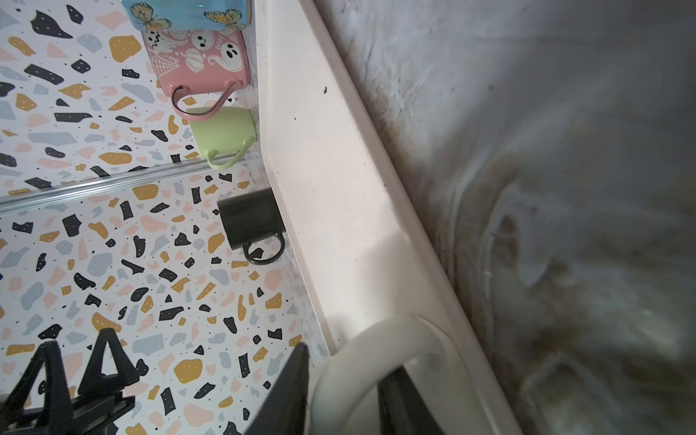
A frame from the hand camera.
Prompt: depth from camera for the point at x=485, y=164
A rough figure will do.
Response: 8 cm.

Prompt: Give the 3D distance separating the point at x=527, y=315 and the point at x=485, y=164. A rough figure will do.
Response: 5 cm.

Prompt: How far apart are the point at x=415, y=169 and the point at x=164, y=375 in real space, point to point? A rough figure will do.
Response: 82 cm.

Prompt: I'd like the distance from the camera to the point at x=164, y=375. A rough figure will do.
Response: 63 cm.

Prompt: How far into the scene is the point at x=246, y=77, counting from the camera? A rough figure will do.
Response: 37 cm.

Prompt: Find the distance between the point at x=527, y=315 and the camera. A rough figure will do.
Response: 8 cm.

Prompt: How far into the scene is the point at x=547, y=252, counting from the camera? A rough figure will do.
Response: 7 cm.

